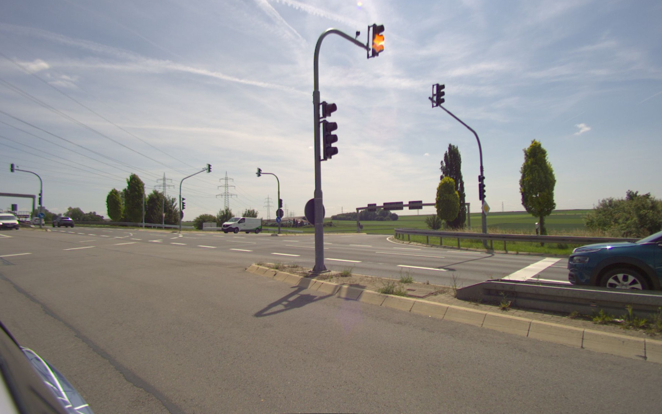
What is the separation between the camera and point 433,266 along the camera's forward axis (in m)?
10.7

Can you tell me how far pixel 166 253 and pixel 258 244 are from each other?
789 centimetres

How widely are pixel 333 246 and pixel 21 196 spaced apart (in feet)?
297

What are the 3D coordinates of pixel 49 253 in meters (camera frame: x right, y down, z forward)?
(-11.76, 1.97, 14.62)

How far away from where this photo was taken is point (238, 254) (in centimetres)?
1438

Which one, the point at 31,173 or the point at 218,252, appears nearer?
the point at 218,252

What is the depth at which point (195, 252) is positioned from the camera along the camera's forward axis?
589 inches

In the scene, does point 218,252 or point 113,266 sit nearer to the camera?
point 113,266

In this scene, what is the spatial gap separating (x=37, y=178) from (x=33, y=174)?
1.62 feet

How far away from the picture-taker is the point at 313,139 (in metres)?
7.74

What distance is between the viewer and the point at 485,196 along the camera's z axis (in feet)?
59.4

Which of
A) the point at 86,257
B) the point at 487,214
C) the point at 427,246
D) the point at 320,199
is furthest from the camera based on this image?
the point at 427,246

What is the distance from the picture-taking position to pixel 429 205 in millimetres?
70019

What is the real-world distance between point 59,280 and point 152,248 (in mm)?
9190

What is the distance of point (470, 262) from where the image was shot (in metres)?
12.0

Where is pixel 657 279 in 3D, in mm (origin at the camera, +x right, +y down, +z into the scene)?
(5150, 1113, 5345)

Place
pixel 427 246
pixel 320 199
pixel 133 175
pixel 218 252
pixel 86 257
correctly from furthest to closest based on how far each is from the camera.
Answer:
pixel 133 175 > pixel 427 246 > pixel 218 252 > pixel 86 257 > pixel 320 199

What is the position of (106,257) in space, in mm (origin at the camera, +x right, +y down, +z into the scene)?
(-8185, 1893, 12853)

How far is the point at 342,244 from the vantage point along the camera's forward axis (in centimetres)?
2214

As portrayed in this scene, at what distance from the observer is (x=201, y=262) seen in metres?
11.3

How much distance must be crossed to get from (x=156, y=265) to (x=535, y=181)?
63.0 feet

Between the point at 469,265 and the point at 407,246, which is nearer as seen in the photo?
the point at 469,265

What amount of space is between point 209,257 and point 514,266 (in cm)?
1046
